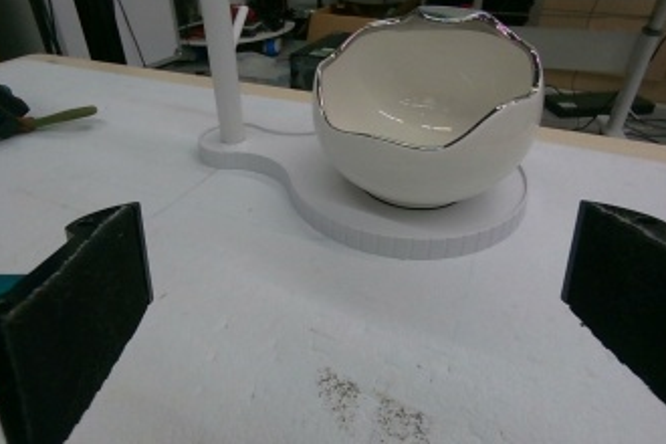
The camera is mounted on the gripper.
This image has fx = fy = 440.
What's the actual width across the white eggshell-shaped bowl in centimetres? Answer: approx. 12.5cm
